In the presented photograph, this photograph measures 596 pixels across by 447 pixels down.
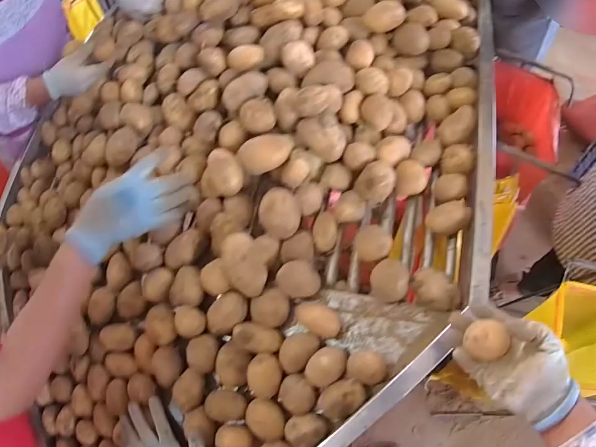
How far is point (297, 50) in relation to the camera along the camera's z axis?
1.859 ft

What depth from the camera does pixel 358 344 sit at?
1.626ft

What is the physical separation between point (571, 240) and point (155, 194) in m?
0.820

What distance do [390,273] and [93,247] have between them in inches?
15.86

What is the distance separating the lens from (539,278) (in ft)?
3.353

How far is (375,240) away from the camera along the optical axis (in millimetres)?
537

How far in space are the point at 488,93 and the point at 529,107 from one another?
0.461 metres

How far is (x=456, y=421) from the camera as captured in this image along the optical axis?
1.020 meters

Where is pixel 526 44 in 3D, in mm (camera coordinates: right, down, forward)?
(552, -483, 770)

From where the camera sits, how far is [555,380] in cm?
28.4

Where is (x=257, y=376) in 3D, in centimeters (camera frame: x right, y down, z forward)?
(-6.0, 19.6, 46.8)

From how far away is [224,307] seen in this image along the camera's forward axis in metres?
0.510

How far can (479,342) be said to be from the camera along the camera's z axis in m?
0.338

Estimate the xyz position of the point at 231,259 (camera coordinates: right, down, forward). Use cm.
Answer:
(-8.9, 4.6, 50.0)

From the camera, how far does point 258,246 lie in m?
0.516
